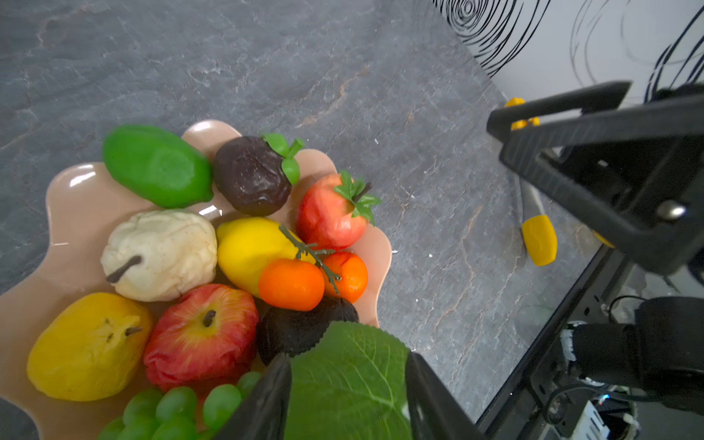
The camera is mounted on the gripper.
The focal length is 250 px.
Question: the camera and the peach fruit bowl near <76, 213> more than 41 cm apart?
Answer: no

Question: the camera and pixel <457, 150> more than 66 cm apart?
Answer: no

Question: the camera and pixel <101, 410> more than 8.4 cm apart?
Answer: yes

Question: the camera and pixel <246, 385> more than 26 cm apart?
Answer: no

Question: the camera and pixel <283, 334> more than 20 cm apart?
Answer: no

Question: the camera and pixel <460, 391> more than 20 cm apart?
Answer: yes

